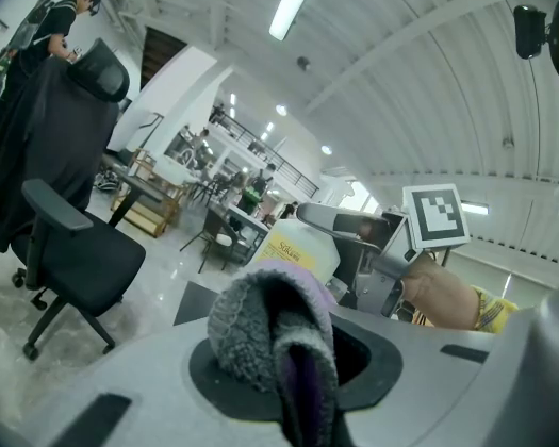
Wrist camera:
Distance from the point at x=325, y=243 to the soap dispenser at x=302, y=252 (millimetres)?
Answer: 31 mm.
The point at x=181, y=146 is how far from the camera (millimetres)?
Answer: 2892 mm.
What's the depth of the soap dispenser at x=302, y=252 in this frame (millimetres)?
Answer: 202 mm.
